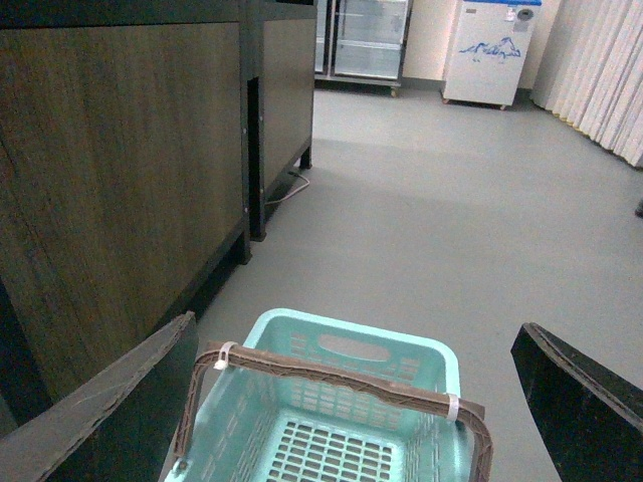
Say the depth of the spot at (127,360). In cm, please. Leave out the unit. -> 7.8
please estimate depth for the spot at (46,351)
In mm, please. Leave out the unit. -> 446
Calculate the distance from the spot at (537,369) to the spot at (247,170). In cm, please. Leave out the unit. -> 96.5
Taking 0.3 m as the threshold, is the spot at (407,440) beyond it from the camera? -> yes
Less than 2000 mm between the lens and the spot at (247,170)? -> yes
